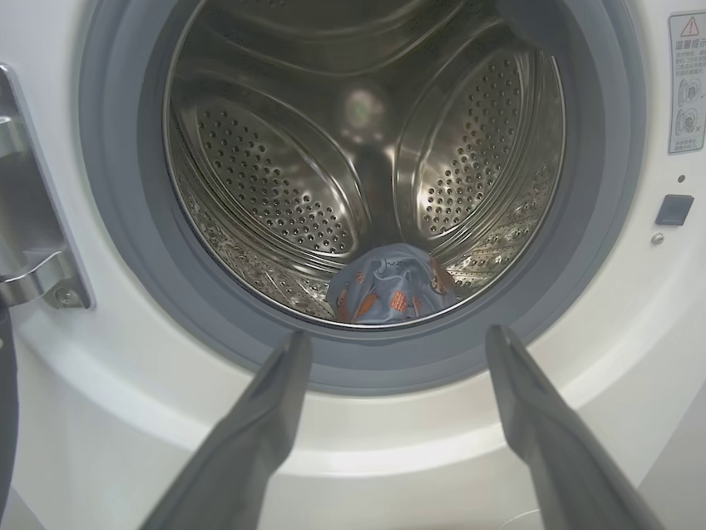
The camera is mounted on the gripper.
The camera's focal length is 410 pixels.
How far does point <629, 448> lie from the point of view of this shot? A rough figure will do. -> Around 36 centimetres.
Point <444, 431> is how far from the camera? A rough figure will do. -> Estimated at 36 centimetres.
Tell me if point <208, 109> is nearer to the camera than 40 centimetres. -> no
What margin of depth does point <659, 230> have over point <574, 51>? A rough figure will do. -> Estimated 5 centimetres.
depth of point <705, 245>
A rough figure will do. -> Approximately 26 centimetres.
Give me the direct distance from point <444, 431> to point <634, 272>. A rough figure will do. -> Somewhere around 21 centimetres.
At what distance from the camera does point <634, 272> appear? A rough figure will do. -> Roughly 28 centimetres from the viewpoint.
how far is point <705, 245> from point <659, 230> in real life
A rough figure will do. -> Estimated: 4 centimetres.
